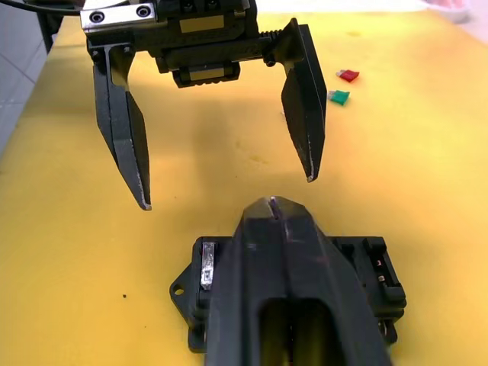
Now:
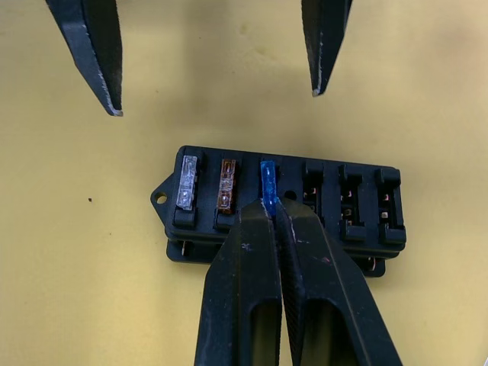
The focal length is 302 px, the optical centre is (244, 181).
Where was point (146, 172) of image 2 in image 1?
[165, 272]
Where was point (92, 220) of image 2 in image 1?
[119, 322]
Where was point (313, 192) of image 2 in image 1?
hidden
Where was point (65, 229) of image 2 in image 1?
[93, 334]
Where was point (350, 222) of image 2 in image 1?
hidden
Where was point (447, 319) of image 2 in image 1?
out of view
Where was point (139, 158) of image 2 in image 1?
[158, 261]
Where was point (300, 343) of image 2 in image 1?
on the gripper
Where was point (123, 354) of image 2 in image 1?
out of view
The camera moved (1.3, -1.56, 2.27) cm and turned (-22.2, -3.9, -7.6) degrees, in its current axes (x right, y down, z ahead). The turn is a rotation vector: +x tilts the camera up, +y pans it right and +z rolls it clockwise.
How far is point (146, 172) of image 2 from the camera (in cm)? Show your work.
Match in image 1: (165, 272)
Lens distortion: small
Corrected for the turn = (165, 272) rotated by (22.2, 3.9, 7.6) degrees = (186, 143)
Parallax in x = 186 - 146 = 40 px
Pixels from centre = 186 - 244 = -58 px
Depth = (focal length * move right - pixels from centre * move ahead) / parallax = (302 * 1.3 - (-58) * 2.27) / 40 = (392.6 - (-131.66)) / 40 = 524.26 / 40 = 13.1 cm
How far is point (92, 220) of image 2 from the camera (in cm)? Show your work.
Match in image 1: (119, 322)
Lens distortion: small
Corrected for the turn = (119, 322) rotated by (22.2, 3.9, 7.6) degrees = (144, 180)
Parallax in x = 144 - 92 = 52 px
Pixels from centre = 144 - 244 = -100 px
Depth = (focal length * move right - pixels from centre * move ahead) / parallax = (302 * 1.3 - (-100) * 2.27) / 52 = (392.6 - (-227)) / 52 = 619.6 / 52 = 11.9 cm
